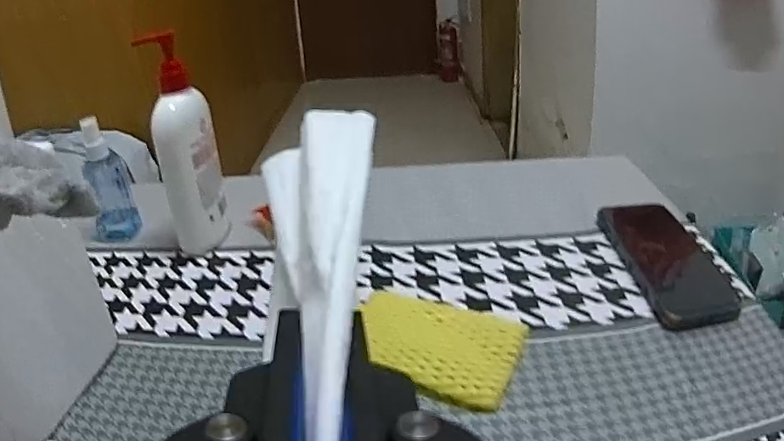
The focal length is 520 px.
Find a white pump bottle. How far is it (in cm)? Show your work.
Position in the image: (190, 172)
Opposite edges: (162, 31), (206, 251)
Span in the image = √((206 − 162)² + (251 − 31)²) = 224 px
Real span ≈ 19.7 cm
Depth = focal length × real span ÷ span in the image = 520 × 19.7 ÷ 224 = 45.7 cm
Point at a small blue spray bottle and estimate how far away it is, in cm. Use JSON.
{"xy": [111, 190], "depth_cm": 49.1}
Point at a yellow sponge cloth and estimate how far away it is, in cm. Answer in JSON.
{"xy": [439, 348], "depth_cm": 30.5}
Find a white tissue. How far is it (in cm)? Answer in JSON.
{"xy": [324, 257], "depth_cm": 11.2}
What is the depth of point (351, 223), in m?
0.117
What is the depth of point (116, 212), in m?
0.501
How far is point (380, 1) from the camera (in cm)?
364.5
